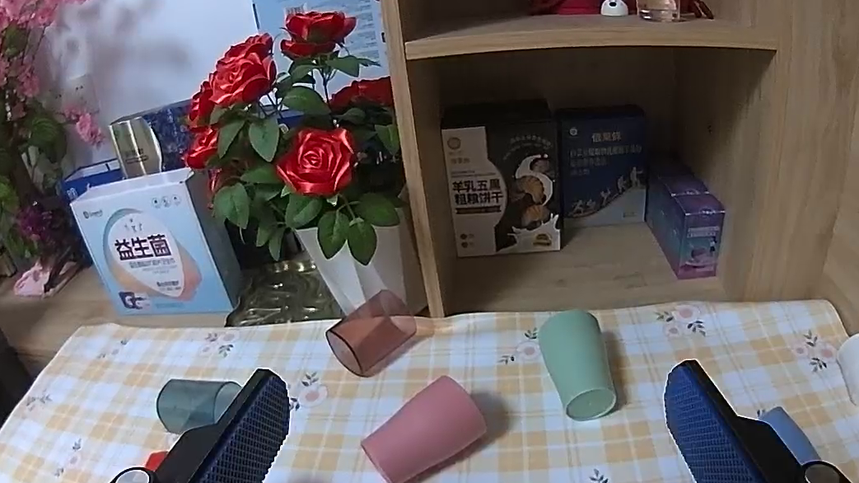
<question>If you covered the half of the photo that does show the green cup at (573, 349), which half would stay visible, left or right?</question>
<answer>left</answer>
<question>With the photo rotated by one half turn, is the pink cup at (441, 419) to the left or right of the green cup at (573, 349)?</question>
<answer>right</answer>
